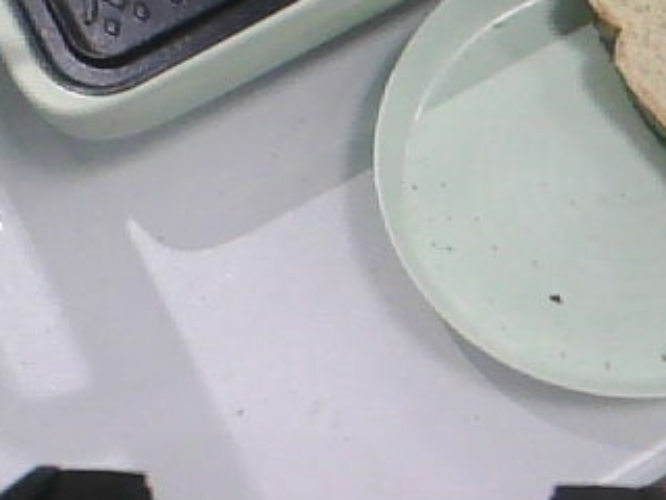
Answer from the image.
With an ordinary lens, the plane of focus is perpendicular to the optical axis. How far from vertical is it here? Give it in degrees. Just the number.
69
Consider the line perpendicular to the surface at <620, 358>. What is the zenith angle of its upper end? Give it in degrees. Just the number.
2
